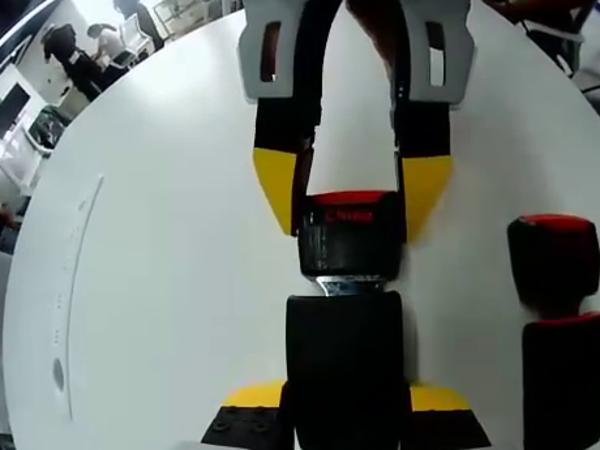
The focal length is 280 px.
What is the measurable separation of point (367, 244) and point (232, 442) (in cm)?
9.8

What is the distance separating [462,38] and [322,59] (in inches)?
2.49

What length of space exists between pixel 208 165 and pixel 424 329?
0.648ft

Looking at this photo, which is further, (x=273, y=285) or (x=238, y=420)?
(x=273, y=285)

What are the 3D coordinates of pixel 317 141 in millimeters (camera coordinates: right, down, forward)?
(11, -60, 192)

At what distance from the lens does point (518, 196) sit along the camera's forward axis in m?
0.13

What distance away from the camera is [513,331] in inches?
4.02

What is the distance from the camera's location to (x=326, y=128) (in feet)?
0.64

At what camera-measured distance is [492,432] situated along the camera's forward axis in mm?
83

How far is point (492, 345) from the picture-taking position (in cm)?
10.4

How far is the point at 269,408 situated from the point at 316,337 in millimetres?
37

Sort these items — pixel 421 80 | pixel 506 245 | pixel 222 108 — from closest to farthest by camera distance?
1. pixel 421 80
2. pixel 506 245
3. pixel 222 108

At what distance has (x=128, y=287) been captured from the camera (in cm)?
19.3

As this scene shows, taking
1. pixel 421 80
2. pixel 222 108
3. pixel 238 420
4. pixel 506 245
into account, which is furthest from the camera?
pixel 222 108

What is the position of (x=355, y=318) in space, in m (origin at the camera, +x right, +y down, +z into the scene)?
(0.022, 0.037, 0.104)

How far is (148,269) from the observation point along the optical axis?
0.19 metres

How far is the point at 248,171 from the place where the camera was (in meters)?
0.20

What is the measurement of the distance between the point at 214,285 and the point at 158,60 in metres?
0.54

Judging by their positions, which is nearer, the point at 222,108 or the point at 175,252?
the point at 175,252

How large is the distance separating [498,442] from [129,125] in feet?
1.62

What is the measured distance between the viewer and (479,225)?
13.2 centimetres

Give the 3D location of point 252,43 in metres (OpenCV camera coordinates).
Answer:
(-0.023, -0.076, 0.097)

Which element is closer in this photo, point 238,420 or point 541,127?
point 238,420
